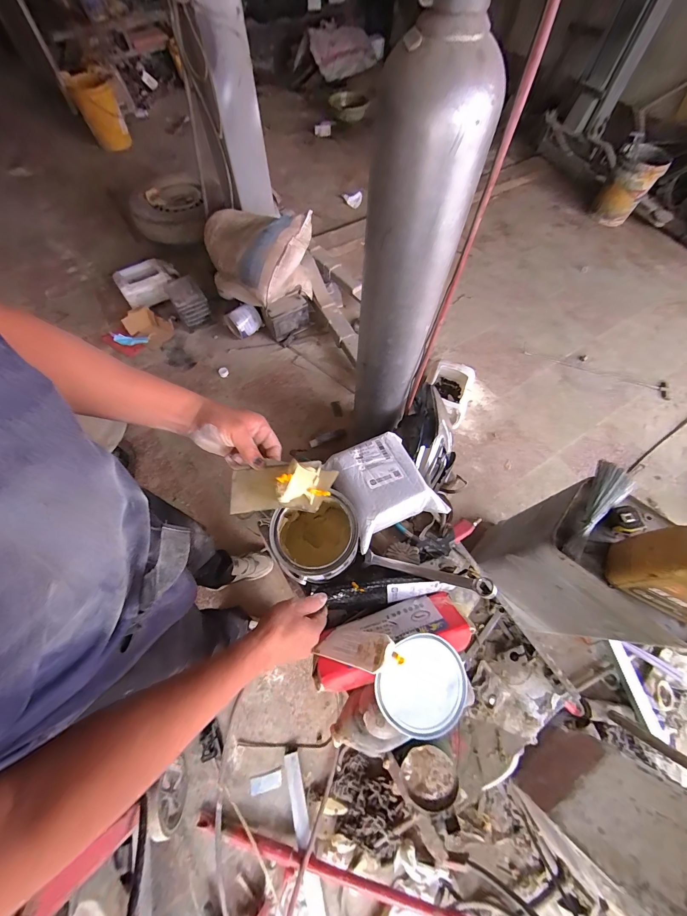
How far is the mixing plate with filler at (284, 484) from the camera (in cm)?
45.8
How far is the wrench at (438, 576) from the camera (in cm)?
57.2
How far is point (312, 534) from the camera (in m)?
0.531
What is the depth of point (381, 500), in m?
0.618
